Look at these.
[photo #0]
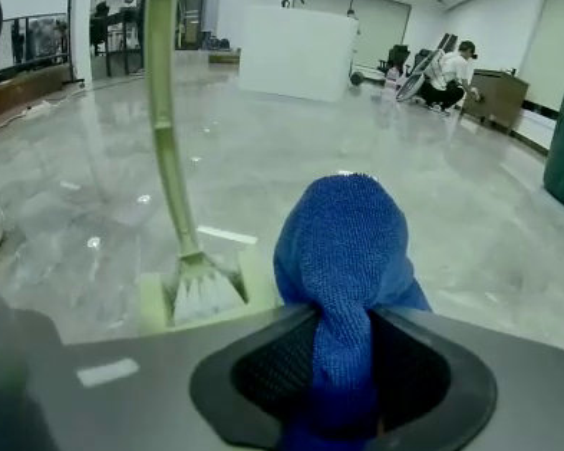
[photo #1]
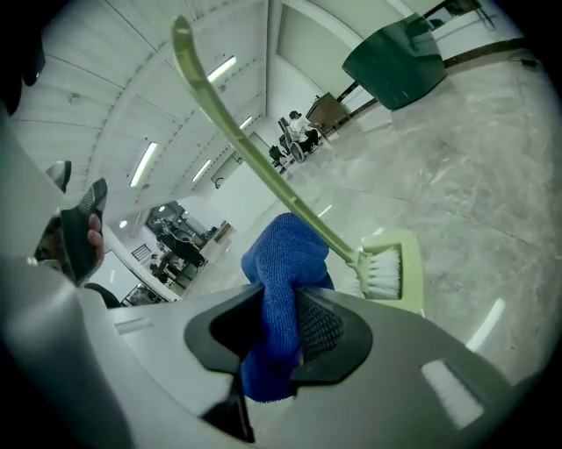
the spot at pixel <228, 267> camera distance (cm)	99.1
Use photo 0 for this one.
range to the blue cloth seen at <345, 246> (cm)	9.2
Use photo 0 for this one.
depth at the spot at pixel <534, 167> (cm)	72.4
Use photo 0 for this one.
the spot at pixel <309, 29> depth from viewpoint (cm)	100.5
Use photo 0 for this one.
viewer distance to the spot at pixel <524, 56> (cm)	112.7
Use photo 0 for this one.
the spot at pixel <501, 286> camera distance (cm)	23.3
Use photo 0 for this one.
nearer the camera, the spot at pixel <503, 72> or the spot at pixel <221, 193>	spot at pixel <221, 193>
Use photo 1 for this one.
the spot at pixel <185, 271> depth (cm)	284.0
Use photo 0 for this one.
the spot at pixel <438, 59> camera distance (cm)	152.8
